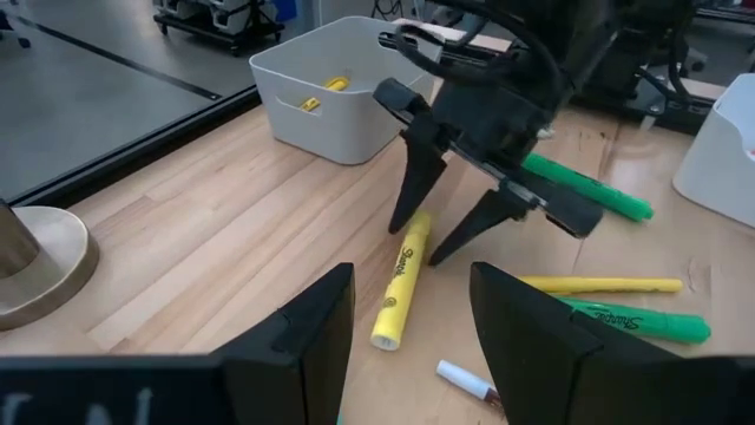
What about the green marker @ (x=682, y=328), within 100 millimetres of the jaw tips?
nope
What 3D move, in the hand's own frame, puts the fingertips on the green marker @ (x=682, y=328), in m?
In the end effector's own frame, reaching the green marker @ (x=682, y=328) takes a move of 0.184 metres right, 0.096 metres down and 0.108 metres forward.
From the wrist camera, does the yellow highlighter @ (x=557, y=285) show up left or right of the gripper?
Looks like right.
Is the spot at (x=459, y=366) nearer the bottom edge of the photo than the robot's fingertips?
Yep.
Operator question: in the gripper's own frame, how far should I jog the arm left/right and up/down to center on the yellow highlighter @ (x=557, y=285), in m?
The gripper should go 0.116 metres right and 0.084 metres down.
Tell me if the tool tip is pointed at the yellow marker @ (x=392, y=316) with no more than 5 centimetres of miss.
nope
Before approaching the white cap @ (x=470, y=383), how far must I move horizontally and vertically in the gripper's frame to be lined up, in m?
To center the white cap @ (x=470, y=383) on the tool axis, the gripper moves 0.042 metres right and 0.112 metres down.
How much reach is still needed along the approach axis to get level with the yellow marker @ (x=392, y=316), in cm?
Close to 10.8 centimetres.
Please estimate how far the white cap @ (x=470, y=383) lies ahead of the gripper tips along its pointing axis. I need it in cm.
7.9 centimetres along the approach axis.
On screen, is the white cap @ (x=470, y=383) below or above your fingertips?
The white cap @ (x=470, y=383) appears below the fingertips in the picture.
